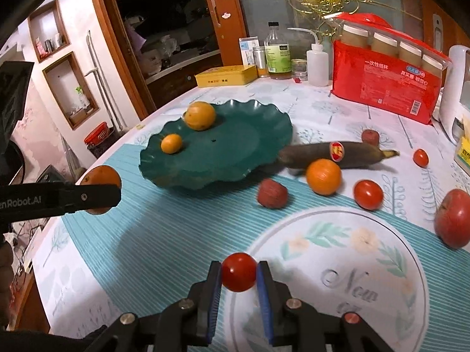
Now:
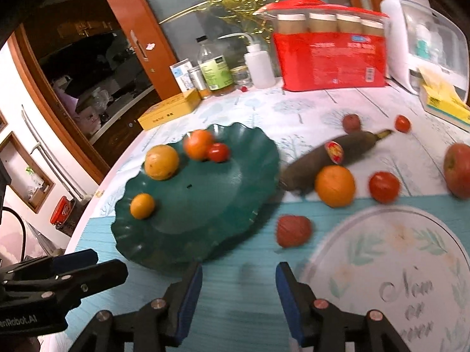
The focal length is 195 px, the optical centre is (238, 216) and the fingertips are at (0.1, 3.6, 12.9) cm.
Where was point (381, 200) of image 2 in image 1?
[361, 205]
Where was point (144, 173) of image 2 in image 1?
[183, 120]
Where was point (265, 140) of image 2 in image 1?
[288, 124]
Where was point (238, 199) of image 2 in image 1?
[244, 160]
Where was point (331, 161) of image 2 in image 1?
[330, 156]
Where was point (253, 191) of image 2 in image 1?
[257, 157]
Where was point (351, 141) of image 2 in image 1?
[355, 148]
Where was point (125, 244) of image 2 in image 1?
[147, 166]
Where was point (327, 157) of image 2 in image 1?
[328, 152]
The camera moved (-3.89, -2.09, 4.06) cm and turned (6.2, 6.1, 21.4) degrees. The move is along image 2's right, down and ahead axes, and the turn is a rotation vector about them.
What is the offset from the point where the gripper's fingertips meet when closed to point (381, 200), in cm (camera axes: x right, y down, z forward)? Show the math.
Match in image 1: (361, 205)
Lens distortion: too large to triangulate
Depth by eye ≈ 15.1 cm
Right of the camera ≈ 13.8 cm
Down from the camera ≈ -1.5 cm
Offset = (right, down, depth) - fingertips = (13.8, -1.5, 15.1) - (0.1, 3.6, 12.9) = (13.7, -5.1, 2.2) cm
If I closed now, would that point be between the fingertips? no
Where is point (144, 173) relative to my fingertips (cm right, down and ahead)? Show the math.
Match in image 1: (183, 120)
Lens distortion: too large to triangulate
Depth by eye ≈ 29.2 cm
Right of the camera ≈ -15.6 cm
Down from the camera ≈ -7.1 cm
Offset = (right, down, depth) - fingertips = (-15.6, -7.1, 29.2) - (0.1, 3.6, 12.9) = (-15.7, -10.7, 16.3) cm
If I closed now, would that point be between the fingertips? no
